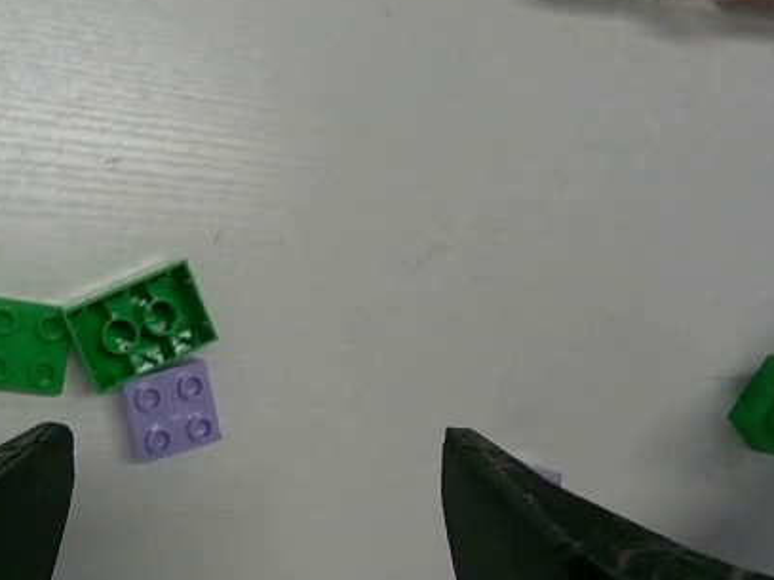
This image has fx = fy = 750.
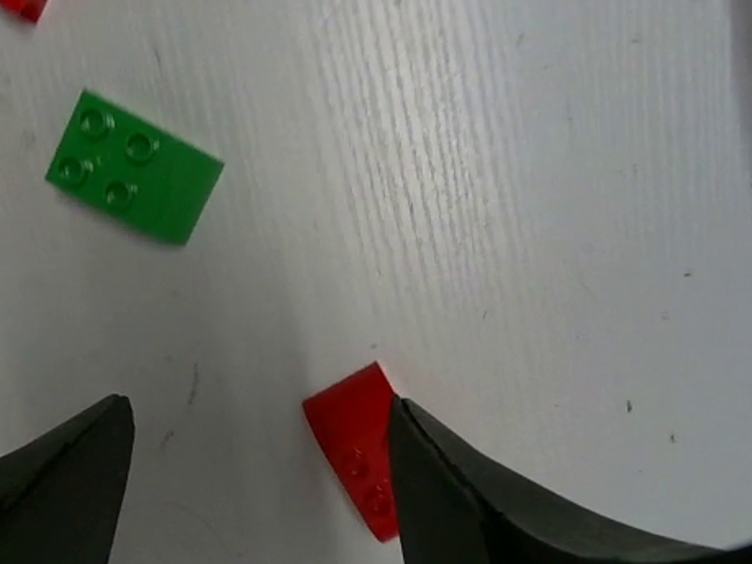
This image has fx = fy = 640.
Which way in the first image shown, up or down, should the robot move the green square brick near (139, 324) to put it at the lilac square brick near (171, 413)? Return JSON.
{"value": "down"}

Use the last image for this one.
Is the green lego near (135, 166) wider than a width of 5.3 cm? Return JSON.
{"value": false}

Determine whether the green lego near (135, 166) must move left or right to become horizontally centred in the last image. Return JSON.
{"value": "right"}

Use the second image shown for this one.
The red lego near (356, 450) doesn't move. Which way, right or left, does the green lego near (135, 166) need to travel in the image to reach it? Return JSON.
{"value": "right"}

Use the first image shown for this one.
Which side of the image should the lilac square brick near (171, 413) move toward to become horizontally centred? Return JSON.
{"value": "right"}

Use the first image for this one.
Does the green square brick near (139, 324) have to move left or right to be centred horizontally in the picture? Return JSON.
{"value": "right"}

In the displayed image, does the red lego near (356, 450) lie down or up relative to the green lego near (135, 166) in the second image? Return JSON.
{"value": "down"}

